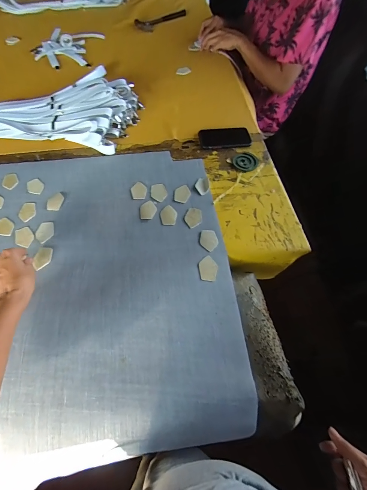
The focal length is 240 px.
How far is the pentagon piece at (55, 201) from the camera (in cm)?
60.5
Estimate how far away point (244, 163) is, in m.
0.672
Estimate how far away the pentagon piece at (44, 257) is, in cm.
52.0
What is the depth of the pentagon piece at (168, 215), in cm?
58.1
